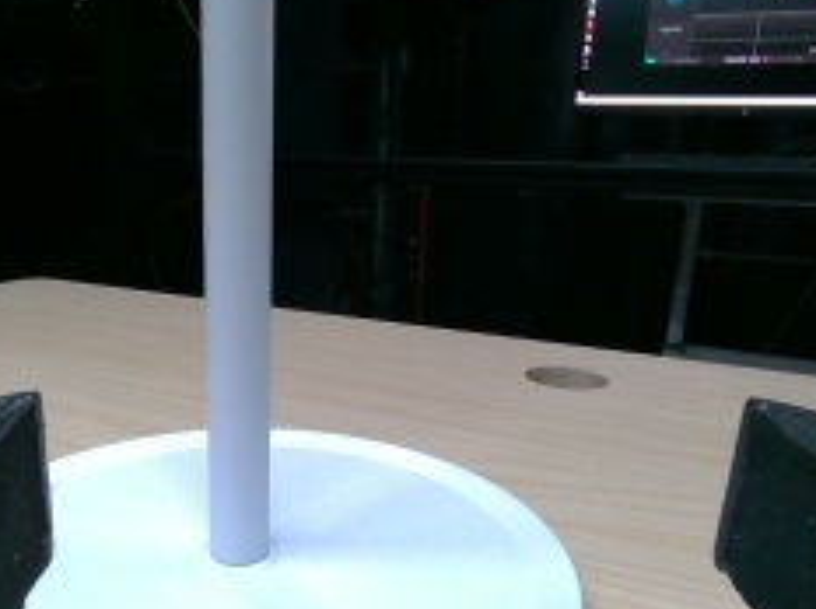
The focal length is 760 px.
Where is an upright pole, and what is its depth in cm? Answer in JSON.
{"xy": [236, 243], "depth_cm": 20.9}
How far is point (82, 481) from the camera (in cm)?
28.4
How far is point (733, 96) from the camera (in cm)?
67.4
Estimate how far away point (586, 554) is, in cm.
26.0
